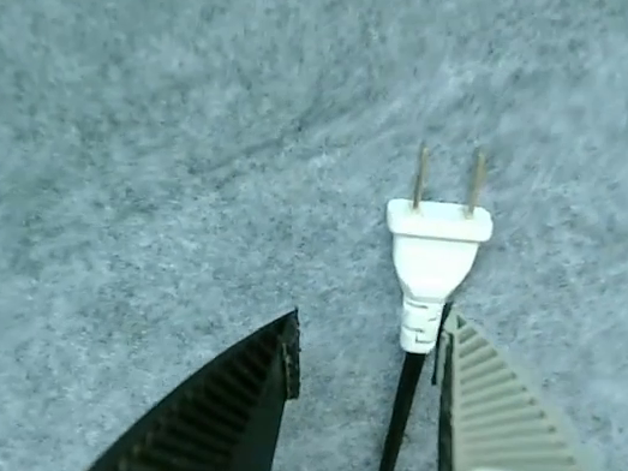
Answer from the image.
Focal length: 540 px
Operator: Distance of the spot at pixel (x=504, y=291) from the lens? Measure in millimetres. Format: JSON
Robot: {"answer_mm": 137}
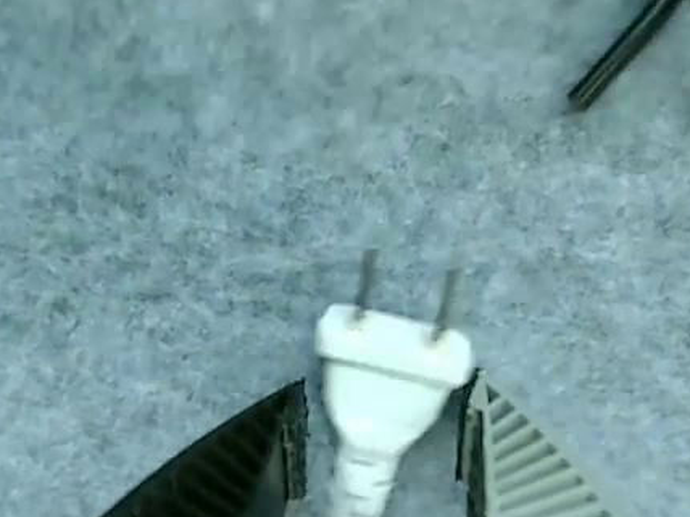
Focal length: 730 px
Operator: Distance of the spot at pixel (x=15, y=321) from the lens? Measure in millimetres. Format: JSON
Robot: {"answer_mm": 123}
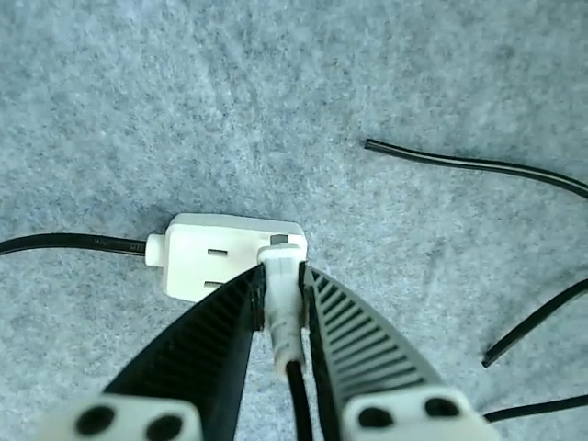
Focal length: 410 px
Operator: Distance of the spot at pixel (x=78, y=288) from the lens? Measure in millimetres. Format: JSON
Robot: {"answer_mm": 169}
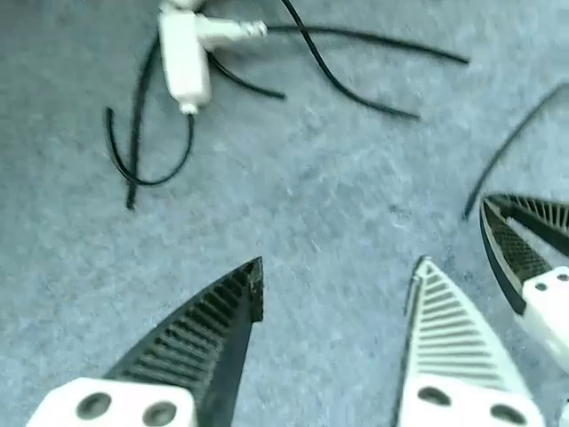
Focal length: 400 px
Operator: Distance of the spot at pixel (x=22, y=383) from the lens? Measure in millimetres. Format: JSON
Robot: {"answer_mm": 282}
